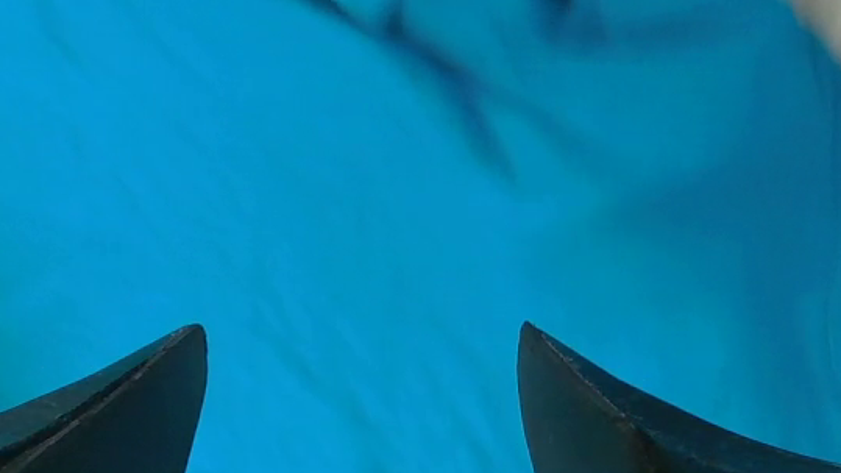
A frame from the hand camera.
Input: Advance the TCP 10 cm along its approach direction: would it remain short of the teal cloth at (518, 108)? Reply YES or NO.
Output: YES
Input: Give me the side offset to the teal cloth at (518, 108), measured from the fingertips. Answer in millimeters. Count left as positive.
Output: -69
